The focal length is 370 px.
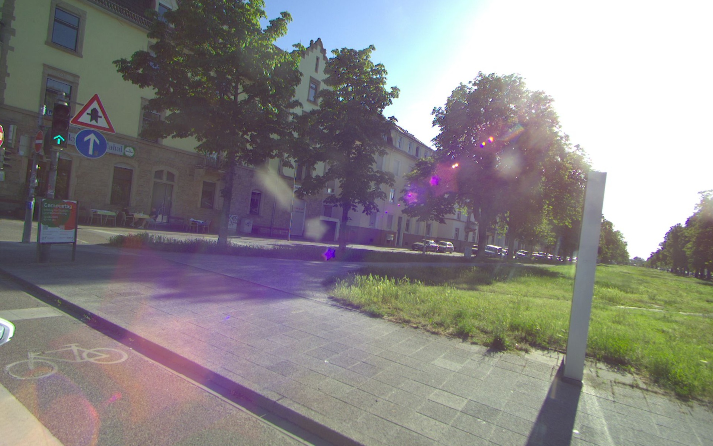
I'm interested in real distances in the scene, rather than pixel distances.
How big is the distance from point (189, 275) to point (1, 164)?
15.1m

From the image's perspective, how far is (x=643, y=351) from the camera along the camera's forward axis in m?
5.43

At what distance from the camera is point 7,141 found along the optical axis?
17.7 meters

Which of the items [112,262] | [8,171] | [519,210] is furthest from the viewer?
[519,210]

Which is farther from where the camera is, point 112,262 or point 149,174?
point 149,174

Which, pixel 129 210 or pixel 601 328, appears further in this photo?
pixel 129 210

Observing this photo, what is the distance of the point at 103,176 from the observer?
21017 mm

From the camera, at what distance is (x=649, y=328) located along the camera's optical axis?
8.14 m

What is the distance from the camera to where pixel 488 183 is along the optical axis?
29.2 meters

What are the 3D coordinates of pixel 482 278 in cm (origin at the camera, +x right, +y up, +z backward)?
(464, -165, -1367)

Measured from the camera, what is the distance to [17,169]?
59.4ft

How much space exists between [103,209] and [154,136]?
1225cm

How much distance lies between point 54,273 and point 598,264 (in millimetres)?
8671

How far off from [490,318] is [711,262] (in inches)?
2241

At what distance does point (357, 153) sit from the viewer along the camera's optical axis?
16.9 metres

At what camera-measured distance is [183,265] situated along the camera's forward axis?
29.6 feet

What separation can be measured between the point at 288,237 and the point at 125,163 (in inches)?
541

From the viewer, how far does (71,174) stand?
19871 mm

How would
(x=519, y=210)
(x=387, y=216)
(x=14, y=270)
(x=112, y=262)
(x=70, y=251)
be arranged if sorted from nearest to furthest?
(x=14, y=270), (x=112, y=262), (x=70, y=251), (x=519, y=210), (x=387, y=216)

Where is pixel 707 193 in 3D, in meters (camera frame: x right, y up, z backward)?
(51.58, 5.61, -54.04)

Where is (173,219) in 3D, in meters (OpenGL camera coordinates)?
(-12.28, 0.84, -24.35)

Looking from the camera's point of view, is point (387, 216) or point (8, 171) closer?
point (8, 171)

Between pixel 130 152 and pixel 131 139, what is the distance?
84 centimetres
